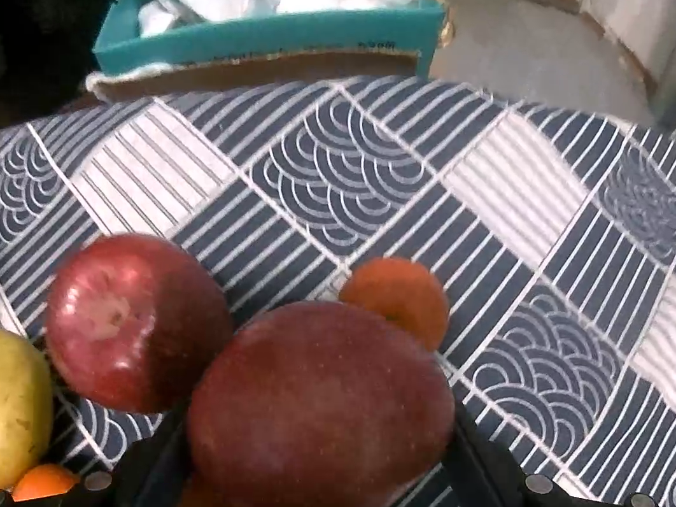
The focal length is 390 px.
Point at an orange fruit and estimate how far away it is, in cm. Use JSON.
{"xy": [396, 290], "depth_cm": 14.2}
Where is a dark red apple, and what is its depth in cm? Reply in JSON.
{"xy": [138, 321], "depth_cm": 11.7}
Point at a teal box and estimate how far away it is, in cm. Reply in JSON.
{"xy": [410, 28], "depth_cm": 30.7}
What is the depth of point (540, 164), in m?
0.194
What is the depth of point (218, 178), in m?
0.194
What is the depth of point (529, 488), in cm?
6.8
